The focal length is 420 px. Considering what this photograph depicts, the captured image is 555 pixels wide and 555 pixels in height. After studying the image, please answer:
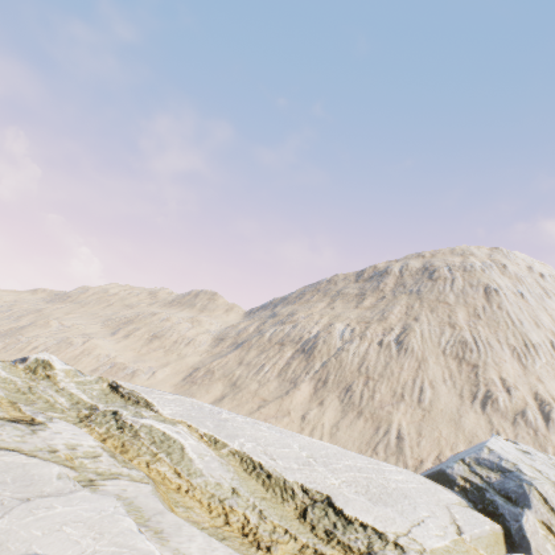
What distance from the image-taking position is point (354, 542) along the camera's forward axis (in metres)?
9.63

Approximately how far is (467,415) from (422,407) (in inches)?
187

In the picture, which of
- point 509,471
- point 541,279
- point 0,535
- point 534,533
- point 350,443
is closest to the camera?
point 0,535

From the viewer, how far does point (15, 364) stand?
13.9 meters

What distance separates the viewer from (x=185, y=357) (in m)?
72.9

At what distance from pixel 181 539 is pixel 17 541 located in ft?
10.5

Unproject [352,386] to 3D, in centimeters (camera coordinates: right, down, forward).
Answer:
(931, 1384, 5021)

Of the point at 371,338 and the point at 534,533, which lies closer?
the point at 534,533

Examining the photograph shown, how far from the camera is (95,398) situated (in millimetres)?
13100

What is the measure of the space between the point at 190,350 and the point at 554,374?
5663cm

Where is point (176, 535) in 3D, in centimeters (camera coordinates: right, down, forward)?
(-194, 503, 770)

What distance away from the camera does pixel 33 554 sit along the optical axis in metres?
5.21

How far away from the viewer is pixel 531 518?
11683mm

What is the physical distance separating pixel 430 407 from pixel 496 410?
22.3ft

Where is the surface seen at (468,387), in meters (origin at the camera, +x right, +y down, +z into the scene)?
(22.57, 13.31, 46.94)

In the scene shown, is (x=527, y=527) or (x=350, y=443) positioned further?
(x=350, y=443)

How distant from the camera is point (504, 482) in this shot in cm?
1349

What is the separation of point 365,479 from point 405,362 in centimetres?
4349

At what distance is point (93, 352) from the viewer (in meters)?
70.8

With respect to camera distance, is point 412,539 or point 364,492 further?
point 364,492

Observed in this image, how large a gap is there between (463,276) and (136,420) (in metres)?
73.6

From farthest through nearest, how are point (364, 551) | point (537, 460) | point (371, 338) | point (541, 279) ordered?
1. point (541, 279)
2. point (371, 338)
3. point (537, 460)
4. point (364, 551)

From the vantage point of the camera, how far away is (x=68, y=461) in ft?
30.4
